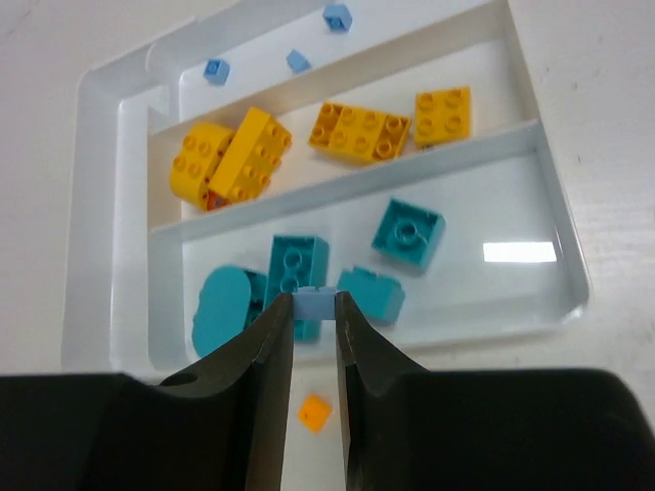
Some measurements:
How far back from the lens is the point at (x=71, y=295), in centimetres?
31.3 centimetres
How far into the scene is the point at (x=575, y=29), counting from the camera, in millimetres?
234 millimetres
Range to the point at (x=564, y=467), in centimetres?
2.9 centimetres
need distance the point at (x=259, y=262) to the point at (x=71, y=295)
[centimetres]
15.6 centimetres
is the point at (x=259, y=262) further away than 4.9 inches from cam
yes
